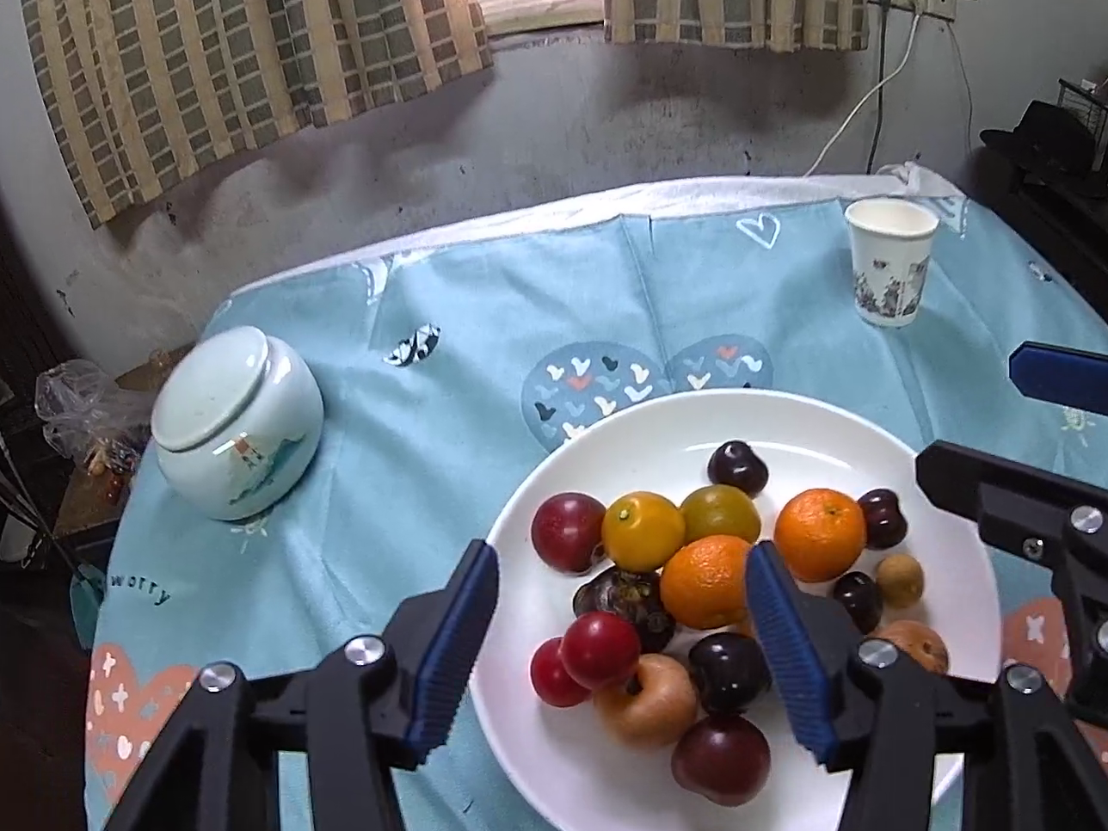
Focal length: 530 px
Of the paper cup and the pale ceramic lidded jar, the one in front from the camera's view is the pale ceramic lidded jar.
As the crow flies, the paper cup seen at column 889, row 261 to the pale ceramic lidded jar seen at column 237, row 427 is 44 cm.
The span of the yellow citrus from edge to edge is 4 cm.
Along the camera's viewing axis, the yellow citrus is 22 cm out.
